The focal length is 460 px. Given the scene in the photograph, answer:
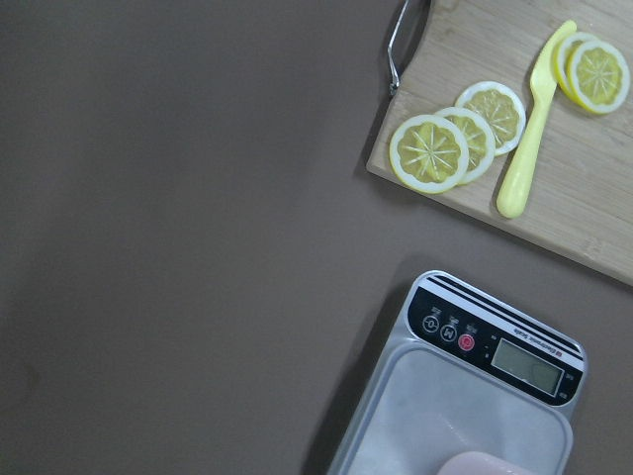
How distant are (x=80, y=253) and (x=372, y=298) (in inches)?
8.34

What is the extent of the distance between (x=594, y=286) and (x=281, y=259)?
255mm

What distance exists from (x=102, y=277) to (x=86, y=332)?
0.04 m

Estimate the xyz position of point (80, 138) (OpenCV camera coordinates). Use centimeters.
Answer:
(-17.0, -7.3, 33.0)

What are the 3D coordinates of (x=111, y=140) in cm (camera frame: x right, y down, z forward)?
(-14.9, -7.3, 33.3)

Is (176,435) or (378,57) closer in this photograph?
(176,435)

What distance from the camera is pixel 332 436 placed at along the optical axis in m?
0.33

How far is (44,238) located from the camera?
32.1cm

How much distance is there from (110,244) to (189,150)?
88mm

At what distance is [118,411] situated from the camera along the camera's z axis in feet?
1.04

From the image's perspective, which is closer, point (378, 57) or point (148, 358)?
point (148, 358)

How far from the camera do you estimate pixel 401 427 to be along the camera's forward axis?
0.998ft

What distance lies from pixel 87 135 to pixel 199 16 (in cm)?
12.3

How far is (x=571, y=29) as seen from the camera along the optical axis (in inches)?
14.52

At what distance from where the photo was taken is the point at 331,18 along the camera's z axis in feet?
1.19

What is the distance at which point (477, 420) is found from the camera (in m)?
0.31

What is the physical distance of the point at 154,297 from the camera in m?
0.33

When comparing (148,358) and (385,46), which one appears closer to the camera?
(148,358)

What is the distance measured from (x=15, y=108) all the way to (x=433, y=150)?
0.30 metres

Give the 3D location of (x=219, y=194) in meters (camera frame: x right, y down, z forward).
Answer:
(-0.072, -0.034, 0.339)

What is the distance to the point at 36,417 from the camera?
1.013ft
